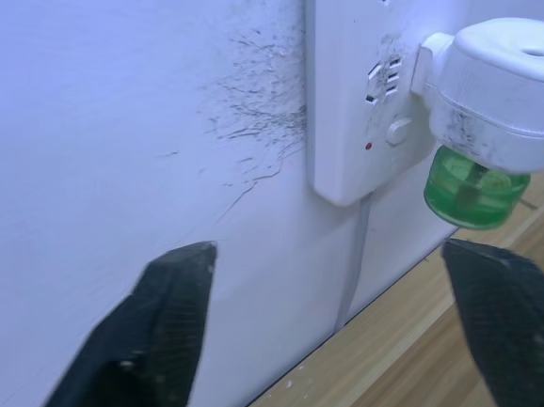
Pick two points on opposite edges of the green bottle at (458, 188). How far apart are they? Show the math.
Actual size: about 4.4 cm
Endpoints: (428, 178), (513, 207)
Size in pixels = sqrt((513 - 428)^2 + (207 - 178)^2) = 90 px
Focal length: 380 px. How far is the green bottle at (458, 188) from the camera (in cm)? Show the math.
Depth = focal length * actual size / size in pixels = 380 * 4.4 / 90 = 18.6 cm
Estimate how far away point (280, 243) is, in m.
0.220
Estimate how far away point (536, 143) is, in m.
0.133
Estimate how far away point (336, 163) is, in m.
0.174
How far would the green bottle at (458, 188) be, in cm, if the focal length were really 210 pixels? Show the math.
Depth = focal length * actual size / size in pixels = 210 * 4.4 / 90 = 10.3 cm
